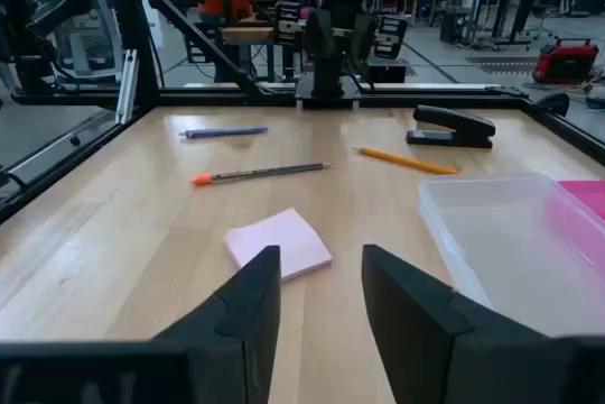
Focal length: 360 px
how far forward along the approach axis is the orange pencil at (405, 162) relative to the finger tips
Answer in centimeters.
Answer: ~37.6 centimeters
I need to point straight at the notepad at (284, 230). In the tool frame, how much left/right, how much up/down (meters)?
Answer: 0.018 meters to the left / 0.091 meters down
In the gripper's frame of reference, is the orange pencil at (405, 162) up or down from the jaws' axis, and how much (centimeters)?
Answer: 6.5 centimeters down
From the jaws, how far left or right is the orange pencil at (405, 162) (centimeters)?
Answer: 14.1 centimeters to the right
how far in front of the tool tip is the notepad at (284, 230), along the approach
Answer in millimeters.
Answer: ~215 millimeters
